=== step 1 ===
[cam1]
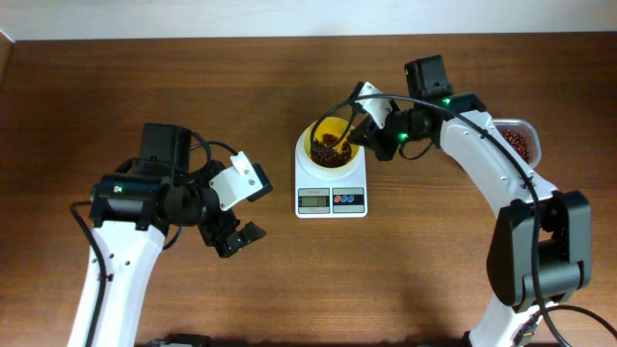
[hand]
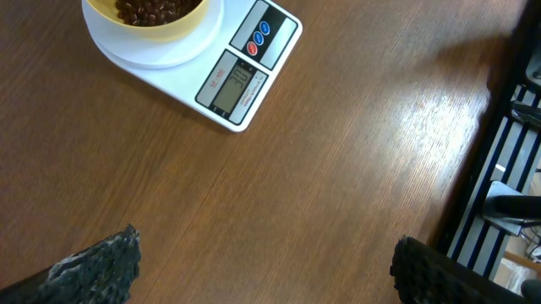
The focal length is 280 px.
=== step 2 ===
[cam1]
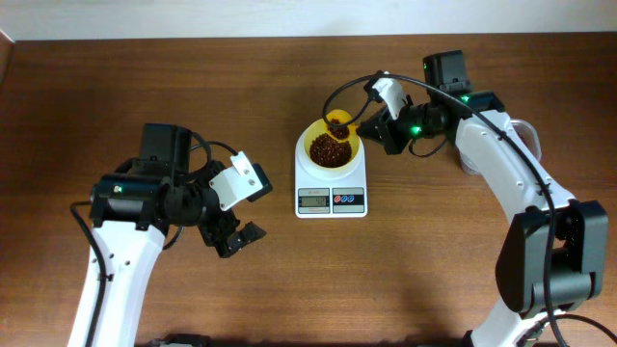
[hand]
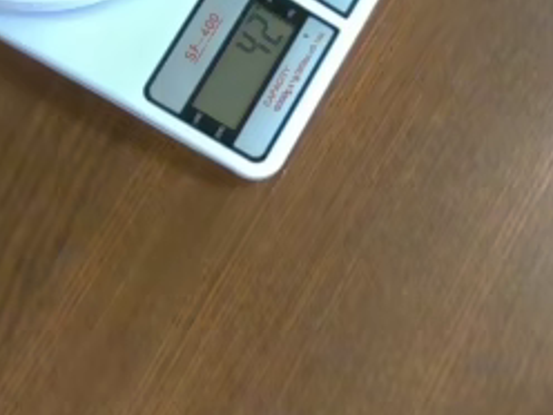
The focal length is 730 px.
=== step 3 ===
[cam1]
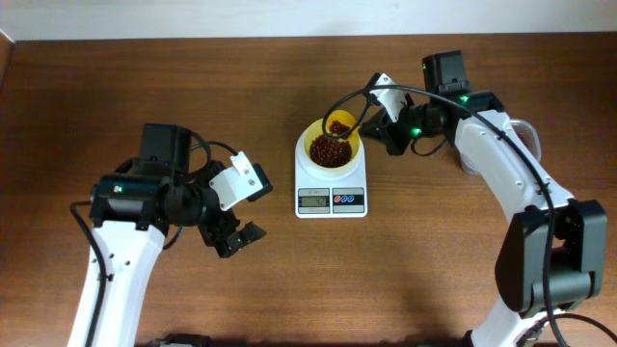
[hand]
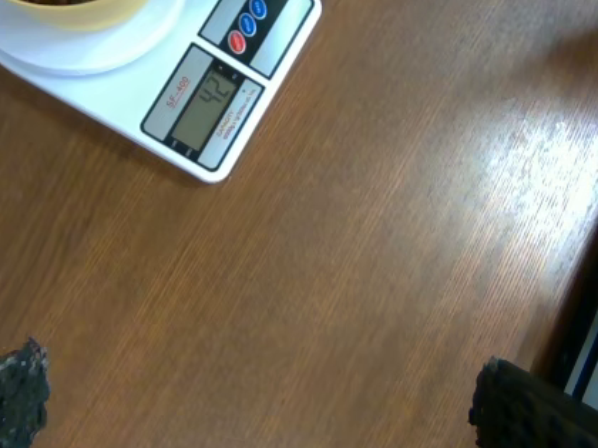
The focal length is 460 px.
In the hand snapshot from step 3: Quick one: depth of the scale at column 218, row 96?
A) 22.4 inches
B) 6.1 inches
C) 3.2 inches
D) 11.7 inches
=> D)
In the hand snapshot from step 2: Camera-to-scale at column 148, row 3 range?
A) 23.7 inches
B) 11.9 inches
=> B)
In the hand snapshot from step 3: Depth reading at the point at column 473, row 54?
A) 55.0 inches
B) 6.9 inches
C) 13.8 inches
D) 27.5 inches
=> C)
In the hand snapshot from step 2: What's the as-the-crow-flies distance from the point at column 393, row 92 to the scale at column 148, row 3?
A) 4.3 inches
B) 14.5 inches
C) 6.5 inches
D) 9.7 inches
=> A)
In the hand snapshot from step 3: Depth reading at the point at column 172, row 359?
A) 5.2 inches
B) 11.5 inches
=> B)
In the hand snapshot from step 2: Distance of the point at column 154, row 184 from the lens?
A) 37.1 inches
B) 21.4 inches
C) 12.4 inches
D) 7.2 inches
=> C)
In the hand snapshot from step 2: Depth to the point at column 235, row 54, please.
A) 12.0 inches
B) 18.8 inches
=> A)
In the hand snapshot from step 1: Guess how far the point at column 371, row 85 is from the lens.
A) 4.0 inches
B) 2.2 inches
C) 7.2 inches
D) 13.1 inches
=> D)
